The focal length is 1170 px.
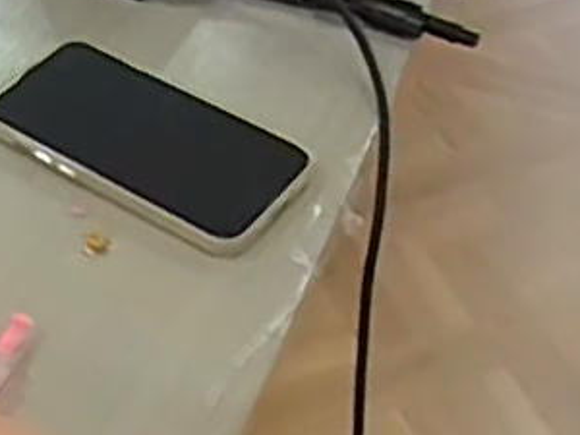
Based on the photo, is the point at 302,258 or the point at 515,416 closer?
the point at 302,258

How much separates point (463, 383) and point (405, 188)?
265 millimetres

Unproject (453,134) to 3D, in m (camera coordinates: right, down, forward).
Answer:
(0.220, -0.113, 1.604)

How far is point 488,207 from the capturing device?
4.970 ft

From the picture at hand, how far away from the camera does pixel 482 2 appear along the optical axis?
6.016ft

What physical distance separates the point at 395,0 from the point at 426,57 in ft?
3.677

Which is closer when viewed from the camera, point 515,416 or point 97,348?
point 97,348

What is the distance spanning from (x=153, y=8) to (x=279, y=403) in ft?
2.479

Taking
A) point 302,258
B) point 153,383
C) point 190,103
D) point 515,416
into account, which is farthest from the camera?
point 515,416

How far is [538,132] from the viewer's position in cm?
168.5

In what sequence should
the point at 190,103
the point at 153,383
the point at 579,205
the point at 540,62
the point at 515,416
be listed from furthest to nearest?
the point at 540,62
the point at 579,205
the point at 515,416
the point at 190,103
the point at 153,383

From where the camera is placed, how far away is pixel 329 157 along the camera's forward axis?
0.530 m

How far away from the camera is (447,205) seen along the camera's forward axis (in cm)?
149.9

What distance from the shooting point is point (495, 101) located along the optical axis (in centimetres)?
170.8

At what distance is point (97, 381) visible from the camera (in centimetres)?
44.5

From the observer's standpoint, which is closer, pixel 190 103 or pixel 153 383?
pixel 153 383

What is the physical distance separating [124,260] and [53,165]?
0.062m

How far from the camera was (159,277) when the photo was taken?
475mm

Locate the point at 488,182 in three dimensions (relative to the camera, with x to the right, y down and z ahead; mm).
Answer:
(258, -46, 1561)

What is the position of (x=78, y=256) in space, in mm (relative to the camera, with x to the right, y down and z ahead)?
(-88, 16, 486)

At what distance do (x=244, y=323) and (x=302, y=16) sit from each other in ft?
0.645

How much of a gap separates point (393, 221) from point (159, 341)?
102.4cm

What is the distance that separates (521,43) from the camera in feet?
6.053
